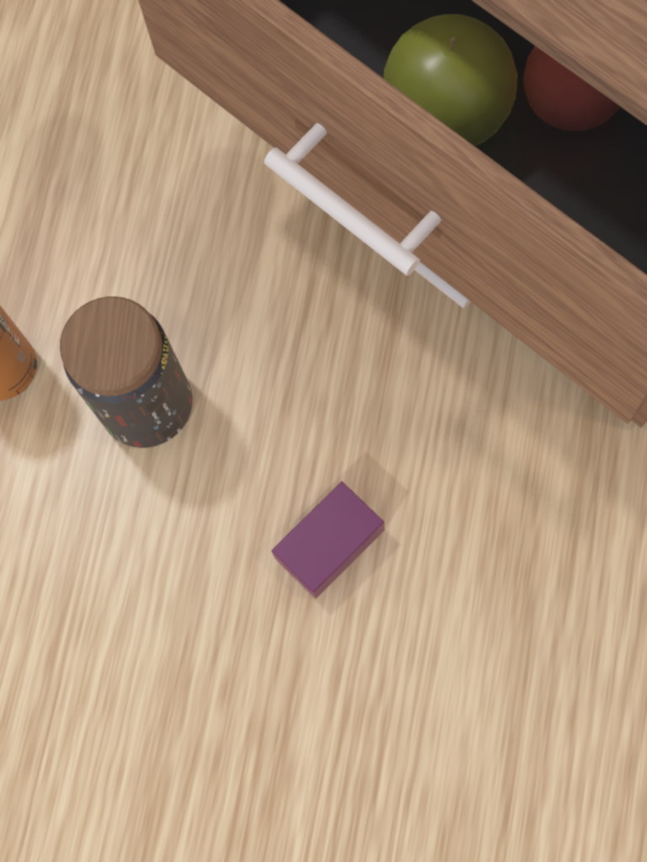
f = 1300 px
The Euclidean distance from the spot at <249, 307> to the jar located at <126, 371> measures 17.1 cm.
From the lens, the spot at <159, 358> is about 81.2 cm away.
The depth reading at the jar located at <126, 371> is 79.9 cm.
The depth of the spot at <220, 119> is 99.1 cm.
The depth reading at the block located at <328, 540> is 86.7 cm.
